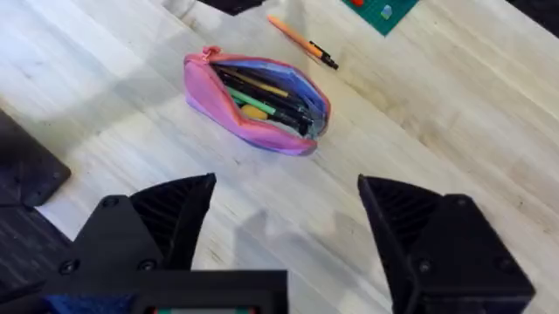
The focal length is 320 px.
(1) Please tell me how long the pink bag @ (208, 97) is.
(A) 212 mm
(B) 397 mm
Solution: (A) 212 mm
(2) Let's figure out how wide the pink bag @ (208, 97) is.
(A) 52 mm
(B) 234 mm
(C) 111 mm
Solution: (C) 111 mm
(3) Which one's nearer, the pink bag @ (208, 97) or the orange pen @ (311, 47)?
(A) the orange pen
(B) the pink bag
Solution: (B) the pink bag
